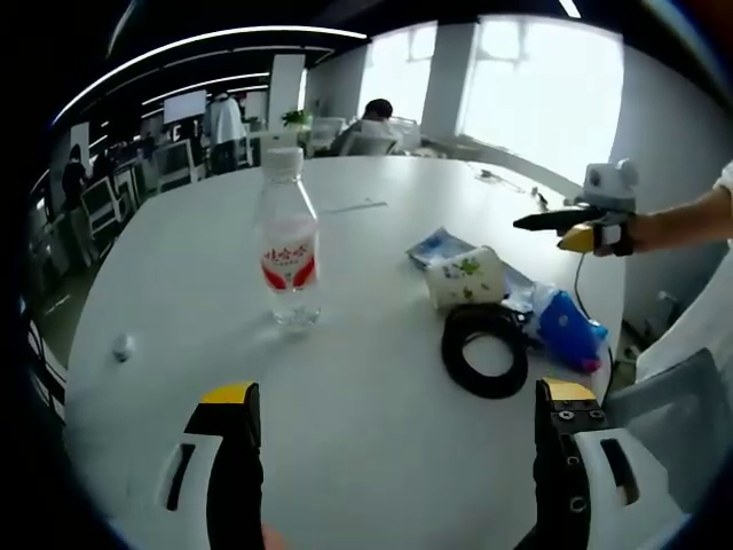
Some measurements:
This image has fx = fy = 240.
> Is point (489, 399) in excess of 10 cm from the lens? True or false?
True.
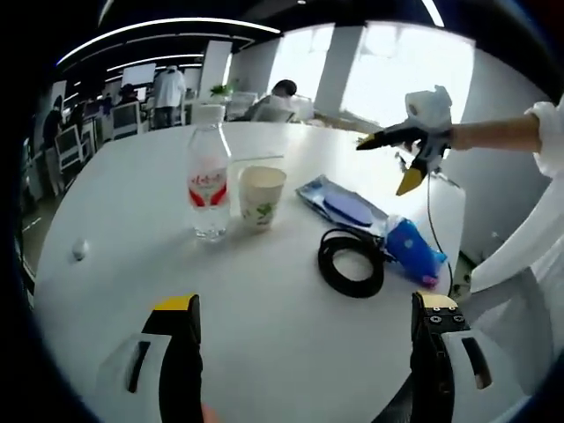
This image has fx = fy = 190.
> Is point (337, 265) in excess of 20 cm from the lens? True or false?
True.
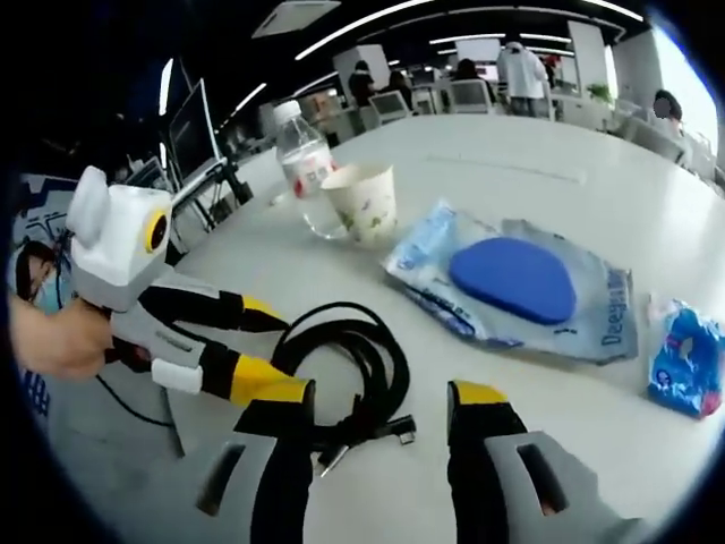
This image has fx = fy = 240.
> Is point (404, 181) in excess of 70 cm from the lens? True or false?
False.
